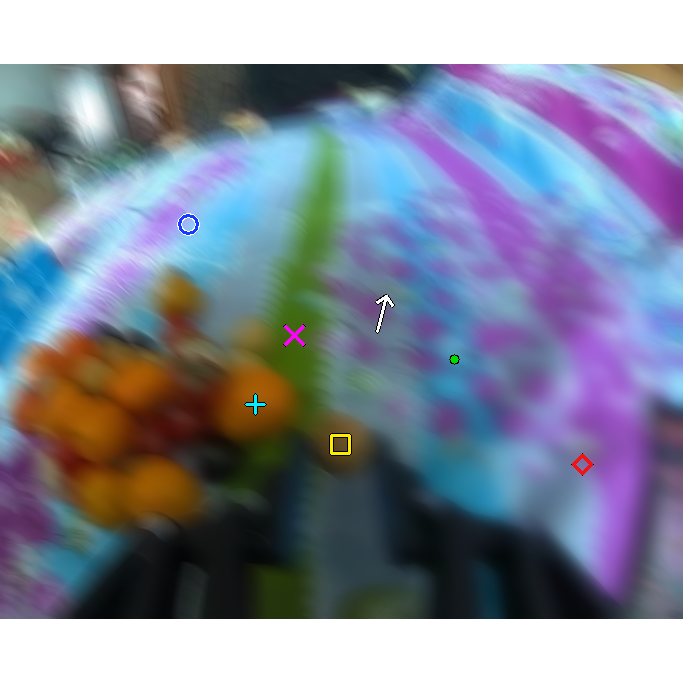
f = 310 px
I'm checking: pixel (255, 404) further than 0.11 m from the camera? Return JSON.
{"result": true}

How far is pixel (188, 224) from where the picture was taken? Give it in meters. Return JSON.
{"result_m": 0.339}

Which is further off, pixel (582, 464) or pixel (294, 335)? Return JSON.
{"result": "pixel (294, 335)"}

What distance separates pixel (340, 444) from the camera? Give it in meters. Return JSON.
{"result_m": 0.114}

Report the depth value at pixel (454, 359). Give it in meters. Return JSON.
{"result_m": 0.163}

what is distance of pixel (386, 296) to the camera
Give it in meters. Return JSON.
{"result_m": 0.205}

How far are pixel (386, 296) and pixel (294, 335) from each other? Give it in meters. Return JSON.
{"result_m": 0.066}

